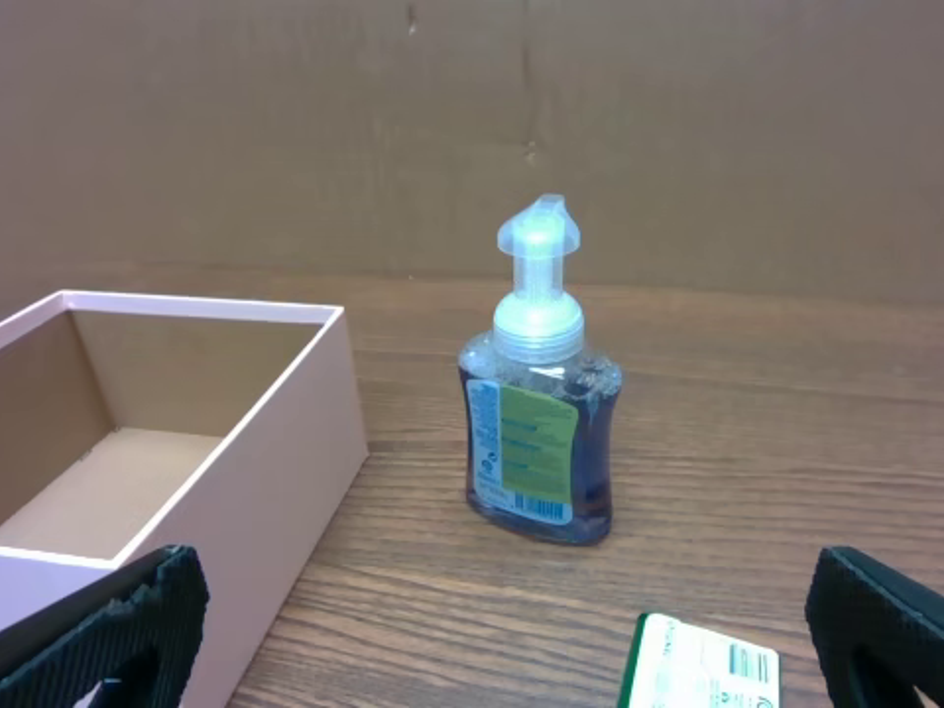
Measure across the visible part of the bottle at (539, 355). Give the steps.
Physical size ~ 17.3 cm
Endpoints: (539, 199), (539, 537)
Size in the image = 537 - 199 = 338 px
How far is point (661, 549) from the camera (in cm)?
33.1
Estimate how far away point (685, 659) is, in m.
0.246
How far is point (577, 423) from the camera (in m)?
0.297
